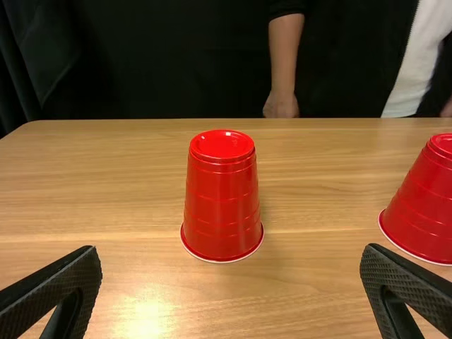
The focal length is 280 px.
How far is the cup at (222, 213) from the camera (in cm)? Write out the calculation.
Real size ~ 13.3 cm
Edge pixels: (222, 130), (222, 262)
Apparent size = 262 - 130 = 132 px
Distance from the camera = focal length * real size / apparent size = 280 * 13.3 / 132 = 28.2 cm
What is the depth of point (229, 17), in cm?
58.0
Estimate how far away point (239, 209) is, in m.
0.259
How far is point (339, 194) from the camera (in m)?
0.378
